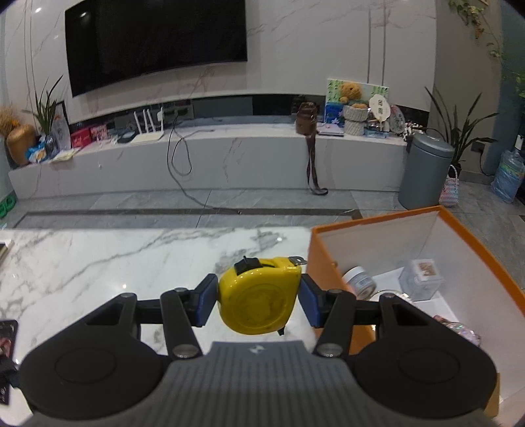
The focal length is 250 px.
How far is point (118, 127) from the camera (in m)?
1.390
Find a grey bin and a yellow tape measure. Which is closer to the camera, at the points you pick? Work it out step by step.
Grey bin: at (425, 171), depth ≈ 100.2 cm
Yellow tape measure: at (259, 301), depth ≈ 12.5 cm
Comparison: 12.5 < 100.2
Answer: yellow tape measure
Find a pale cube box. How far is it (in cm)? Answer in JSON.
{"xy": [422, 274], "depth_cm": 26.7}
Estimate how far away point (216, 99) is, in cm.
133.0
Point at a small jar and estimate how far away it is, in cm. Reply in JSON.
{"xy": [359, 279], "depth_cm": 28.0}
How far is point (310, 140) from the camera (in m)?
1.166
